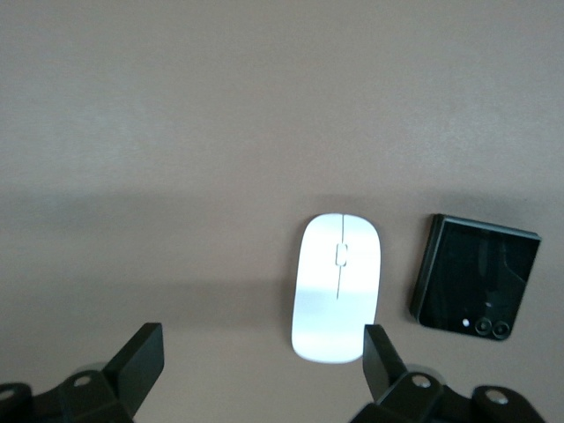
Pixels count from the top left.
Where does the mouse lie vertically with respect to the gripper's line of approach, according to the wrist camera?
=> 1.3 cm up
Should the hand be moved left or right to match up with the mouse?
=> right
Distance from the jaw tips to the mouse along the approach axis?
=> 6.8 cm
